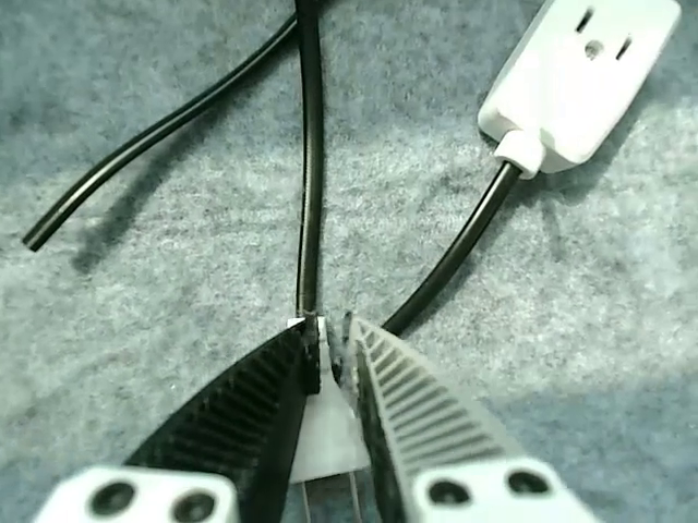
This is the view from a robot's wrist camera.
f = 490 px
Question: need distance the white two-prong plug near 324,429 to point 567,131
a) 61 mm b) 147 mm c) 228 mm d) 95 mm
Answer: d)

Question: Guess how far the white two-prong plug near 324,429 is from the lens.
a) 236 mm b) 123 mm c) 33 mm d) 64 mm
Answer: b)

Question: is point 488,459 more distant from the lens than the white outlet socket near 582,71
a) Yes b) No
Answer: b)

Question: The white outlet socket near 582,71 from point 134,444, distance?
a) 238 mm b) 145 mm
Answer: b)

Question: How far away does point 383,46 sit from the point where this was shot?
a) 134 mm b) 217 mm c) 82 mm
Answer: a)

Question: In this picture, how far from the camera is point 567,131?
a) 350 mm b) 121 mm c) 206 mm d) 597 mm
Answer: b)

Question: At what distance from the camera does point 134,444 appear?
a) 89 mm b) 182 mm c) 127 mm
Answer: c)

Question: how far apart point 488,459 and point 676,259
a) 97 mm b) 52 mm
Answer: a)

